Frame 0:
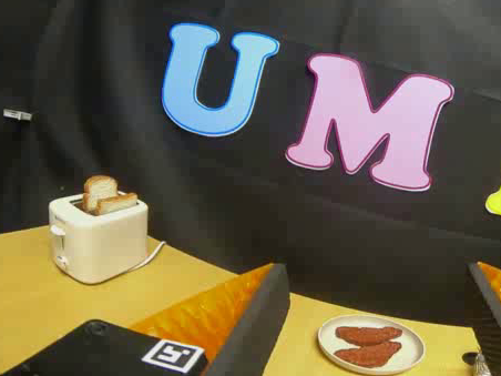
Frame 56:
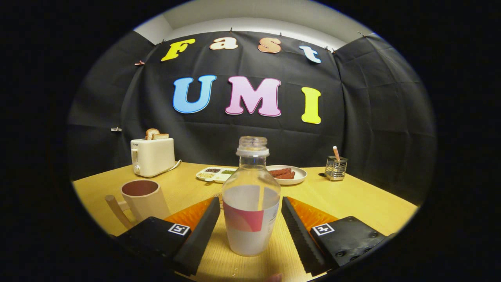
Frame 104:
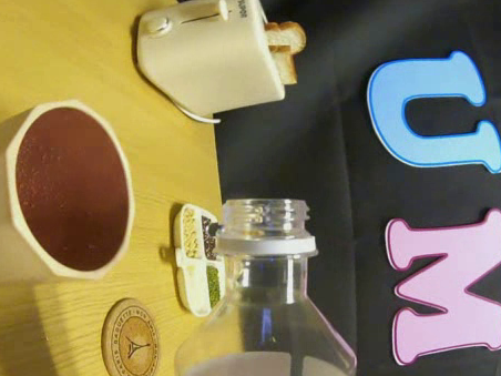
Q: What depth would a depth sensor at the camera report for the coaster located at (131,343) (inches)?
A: About 10.3 inches.
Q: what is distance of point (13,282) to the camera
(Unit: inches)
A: About 4.7 inches.
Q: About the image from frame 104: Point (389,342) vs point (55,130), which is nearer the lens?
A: Point (55,130).
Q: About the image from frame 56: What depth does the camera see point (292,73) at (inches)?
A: About 29.1 inches.
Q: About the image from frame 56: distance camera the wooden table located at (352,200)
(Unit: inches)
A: About 10.2 inches.
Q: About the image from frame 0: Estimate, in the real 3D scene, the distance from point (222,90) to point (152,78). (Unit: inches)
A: About 9.1 inches.
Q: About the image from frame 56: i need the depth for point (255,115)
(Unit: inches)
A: About 29.5 inches.
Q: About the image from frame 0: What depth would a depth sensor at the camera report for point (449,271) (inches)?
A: About 29.8 inches.
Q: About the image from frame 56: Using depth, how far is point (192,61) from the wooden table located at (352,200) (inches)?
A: About 49.6 inches.
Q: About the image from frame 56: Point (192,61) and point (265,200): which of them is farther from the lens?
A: Point (192,61).
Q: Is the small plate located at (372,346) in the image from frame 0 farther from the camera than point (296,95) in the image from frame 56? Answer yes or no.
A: No.
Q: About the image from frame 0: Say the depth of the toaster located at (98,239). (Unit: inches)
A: About 25.7 inches.
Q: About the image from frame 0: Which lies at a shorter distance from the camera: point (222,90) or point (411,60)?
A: Point (411,60).
